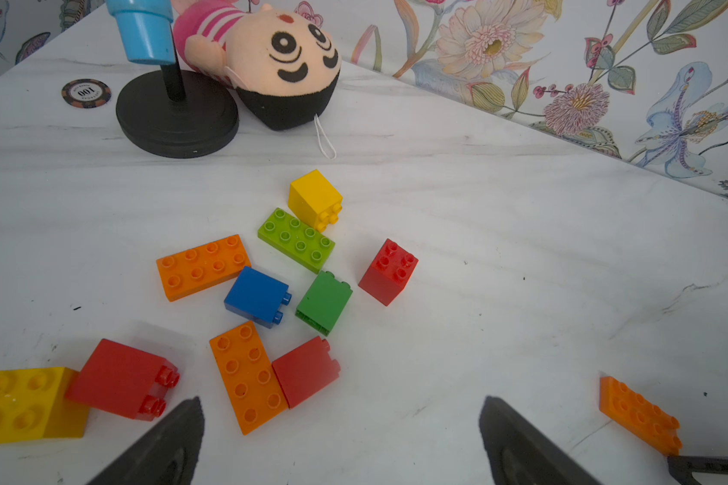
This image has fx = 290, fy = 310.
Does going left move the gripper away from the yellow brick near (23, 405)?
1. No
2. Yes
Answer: 1
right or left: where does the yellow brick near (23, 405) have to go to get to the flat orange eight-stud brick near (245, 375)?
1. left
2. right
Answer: 2
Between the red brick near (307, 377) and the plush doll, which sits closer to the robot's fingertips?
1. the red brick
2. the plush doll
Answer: 1
